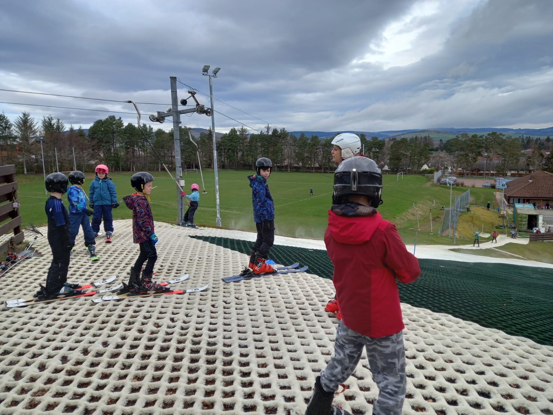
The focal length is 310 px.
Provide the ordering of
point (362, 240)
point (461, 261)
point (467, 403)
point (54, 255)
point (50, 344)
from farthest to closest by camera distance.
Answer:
point (461, 261) → point (54, 255) → point (50, 344) → point (467, 403) → point (362, 240)

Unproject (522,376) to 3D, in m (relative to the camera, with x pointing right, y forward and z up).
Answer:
(2.74, 3.44, -1.88)

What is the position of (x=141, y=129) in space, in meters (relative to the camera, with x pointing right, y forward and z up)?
(-5.28, 12.12, 3.06)

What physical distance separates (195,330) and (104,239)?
715 cm

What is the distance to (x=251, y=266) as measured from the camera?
22.6 feet

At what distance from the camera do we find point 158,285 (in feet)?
19.3

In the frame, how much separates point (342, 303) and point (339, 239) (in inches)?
21.3

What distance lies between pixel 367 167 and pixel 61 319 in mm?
5309

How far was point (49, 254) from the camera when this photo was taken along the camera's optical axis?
8.44m

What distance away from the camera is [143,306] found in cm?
532

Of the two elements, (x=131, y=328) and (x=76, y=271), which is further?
(x=76, y=271)

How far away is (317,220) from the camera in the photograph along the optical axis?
32.6 meters

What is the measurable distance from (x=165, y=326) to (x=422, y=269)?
26.0 feet

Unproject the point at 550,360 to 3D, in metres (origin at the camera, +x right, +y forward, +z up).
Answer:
(3.29, 3.72, -1.84)

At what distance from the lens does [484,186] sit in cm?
7888

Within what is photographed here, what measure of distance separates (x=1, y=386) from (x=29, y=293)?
3273 millimetres

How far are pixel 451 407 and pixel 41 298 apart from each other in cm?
654

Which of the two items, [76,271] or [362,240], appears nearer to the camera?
[362,240]

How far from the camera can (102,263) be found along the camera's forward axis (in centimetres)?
793

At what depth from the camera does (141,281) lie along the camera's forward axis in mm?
5809

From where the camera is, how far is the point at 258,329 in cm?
459

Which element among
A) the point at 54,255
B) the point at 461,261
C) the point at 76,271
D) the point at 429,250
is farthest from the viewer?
the point at 429,250
